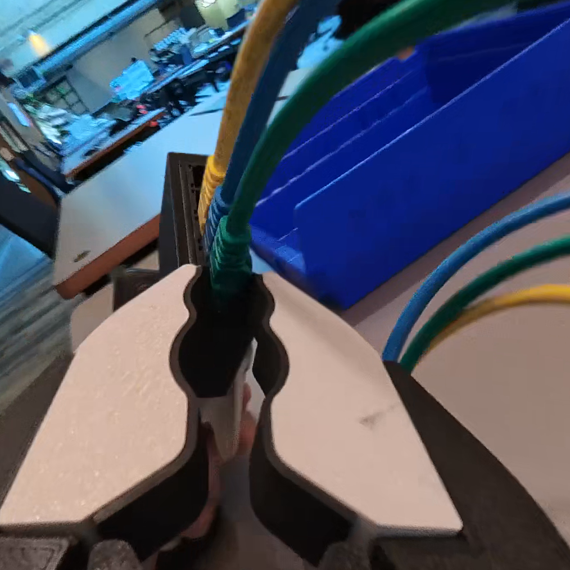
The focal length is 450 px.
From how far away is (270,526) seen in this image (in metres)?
0.075

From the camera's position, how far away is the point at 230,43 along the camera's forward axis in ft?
14.995

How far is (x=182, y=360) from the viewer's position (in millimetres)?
93

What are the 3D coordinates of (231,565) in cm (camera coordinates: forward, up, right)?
(23.5, -15.2, -3.0)

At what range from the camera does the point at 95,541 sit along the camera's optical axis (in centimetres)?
5.8

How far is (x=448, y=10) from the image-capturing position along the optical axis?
0.068m

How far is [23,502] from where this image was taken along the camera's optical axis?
6.0 centimetres

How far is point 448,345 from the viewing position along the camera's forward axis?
0.980 feet

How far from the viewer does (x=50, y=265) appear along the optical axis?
4.367 m

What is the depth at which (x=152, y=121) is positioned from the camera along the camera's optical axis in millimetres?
2908
